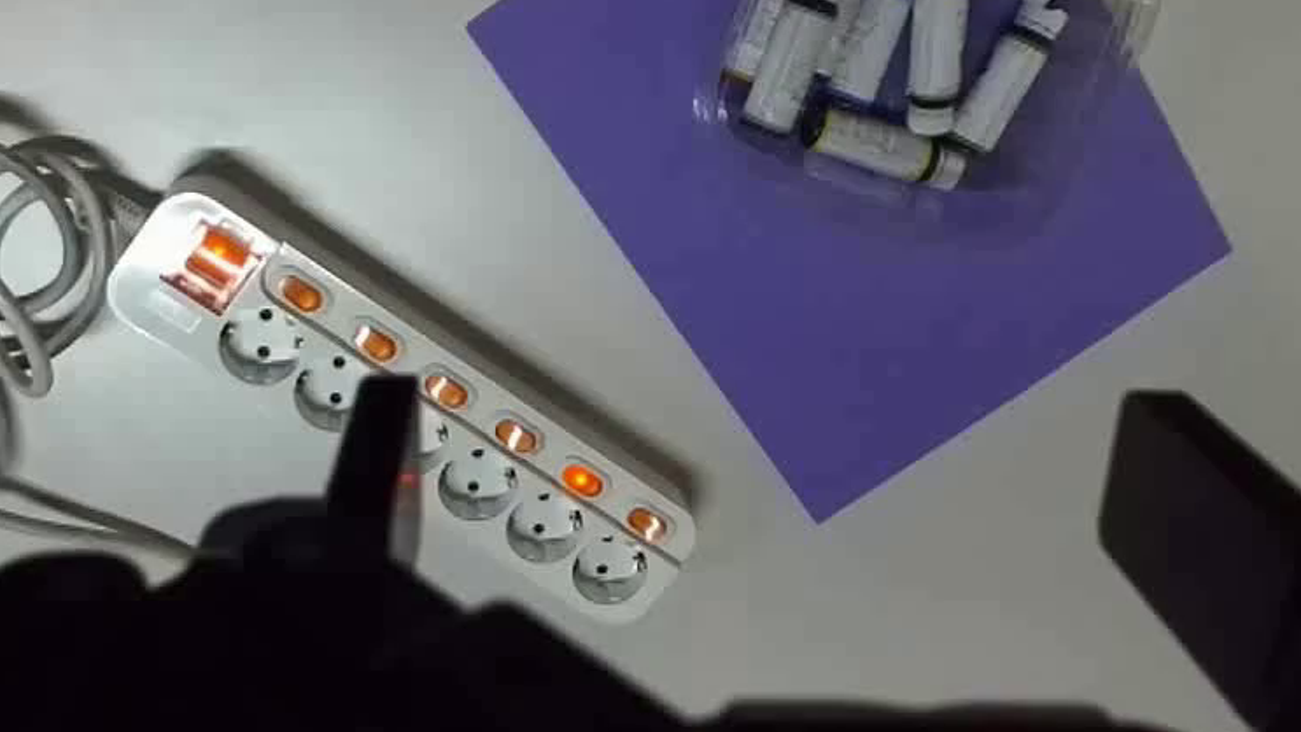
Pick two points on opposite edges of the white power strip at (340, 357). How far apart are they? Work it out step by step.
True size: about 31.3 cm
Opposite edges: (145, 223), (667, 583)
Apparent size = sqrt((667 - 145)^2 + (583 - 223)^2) = 634 px
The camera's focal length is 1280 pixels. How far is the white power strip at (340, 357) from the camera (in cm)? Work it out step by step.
Distance from the camera = focal length * true size / apparent size = 1280 * 31.3 / 634 = 63.2 cm
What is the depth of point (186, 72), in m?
0.592
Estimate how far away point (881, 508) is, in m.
0.700
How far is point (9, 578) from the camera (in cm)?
10.8
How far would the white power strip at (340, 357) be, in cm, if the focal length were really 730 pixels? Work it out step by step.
Distance from the camera = focal length * true size / apparent size = 730 * 31.3 / 634 = 36.0 cm
